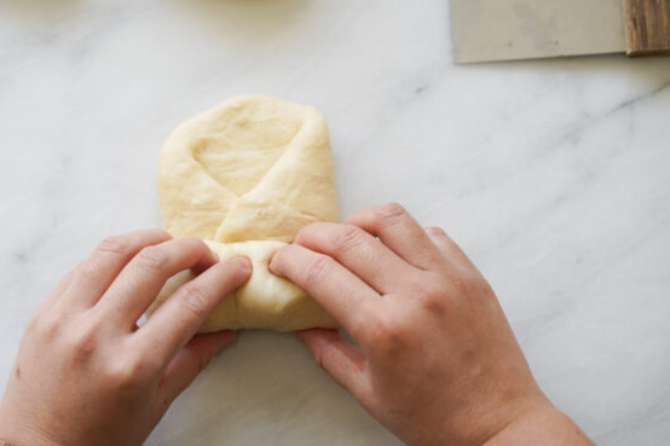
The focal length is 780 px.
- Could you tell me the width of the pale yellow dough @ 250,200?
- 4.3 inches
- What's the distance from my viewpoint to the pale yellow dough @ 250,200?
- 19.0 inches
